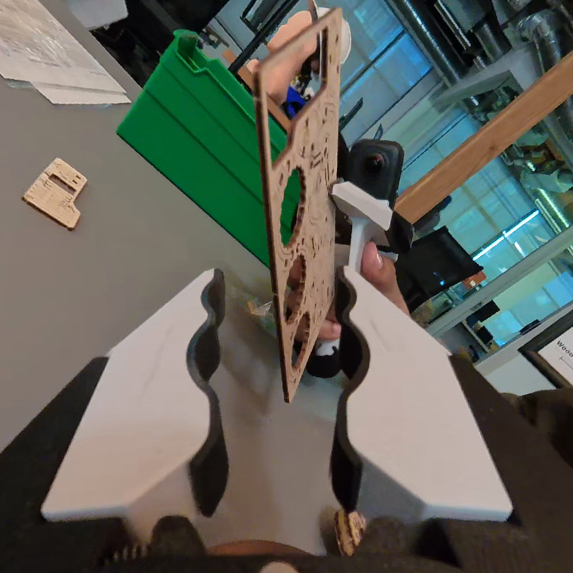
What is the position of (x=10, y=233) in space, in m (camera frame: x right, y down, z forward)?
(-0.133, -0.025, 0.199)

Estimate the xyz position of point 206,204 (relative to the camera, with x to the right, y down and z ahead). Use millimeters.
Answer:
(-84, -84, 433)

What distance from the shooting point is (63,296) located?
19.7cm

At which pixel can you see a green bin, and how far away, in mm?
(199, 148), 401 mm

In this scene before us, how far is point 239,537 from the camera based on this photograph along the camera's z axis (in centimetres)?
18.0

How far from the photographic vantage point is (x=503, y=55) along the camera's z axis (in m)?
4.654

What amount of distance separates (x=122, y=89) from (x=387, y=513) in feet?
1.773

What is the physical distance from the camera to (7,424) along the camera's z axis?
0.450ft

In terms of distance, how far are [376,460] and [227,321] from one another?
0.820ft

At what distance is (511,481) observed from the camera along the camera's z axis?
0.214ft

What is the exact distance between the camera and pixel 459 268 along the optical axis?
93.60 inches

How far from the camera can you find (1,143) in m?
0.243

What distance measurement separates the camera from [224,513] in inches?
7.19
